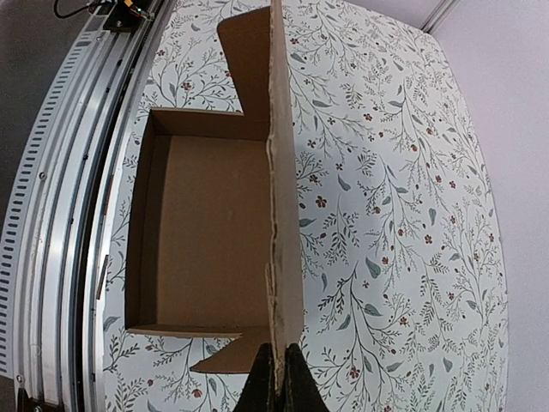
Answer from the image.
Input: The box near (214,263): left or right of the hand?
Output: left
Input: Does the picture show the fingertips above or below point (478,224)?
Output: below
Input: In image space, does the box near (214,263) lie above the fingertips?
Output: yes
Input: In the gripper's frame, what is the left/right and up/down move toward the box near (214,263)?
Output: 7.3 cm left; 12.1 cm down
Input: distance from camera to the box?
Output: approx. 34.3 cm
